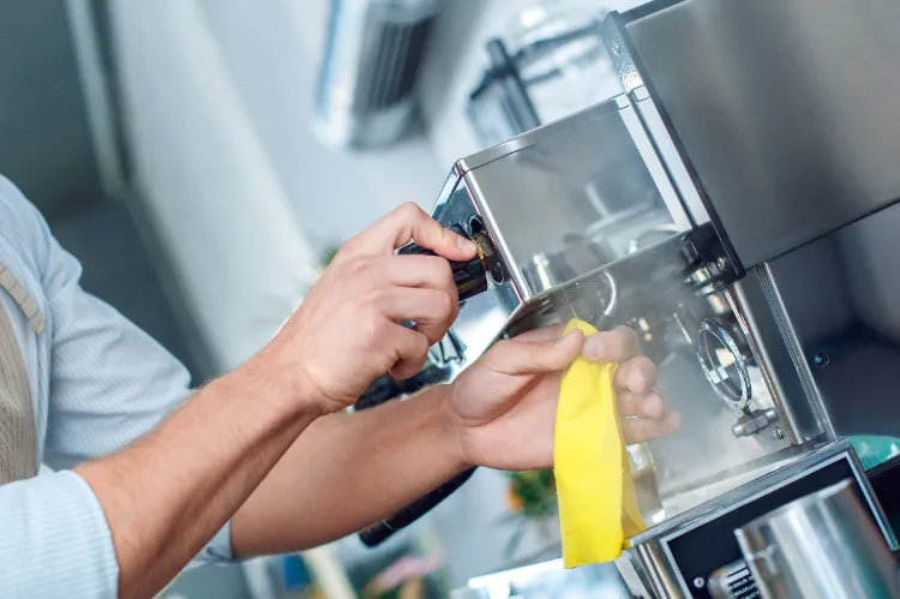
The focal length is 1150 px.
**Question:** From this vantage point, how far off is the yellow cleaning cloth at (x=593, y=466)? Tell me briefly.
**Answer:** From the lens, the yellow cleaning cloth at (x=593, y=466) is about 76 cm away.

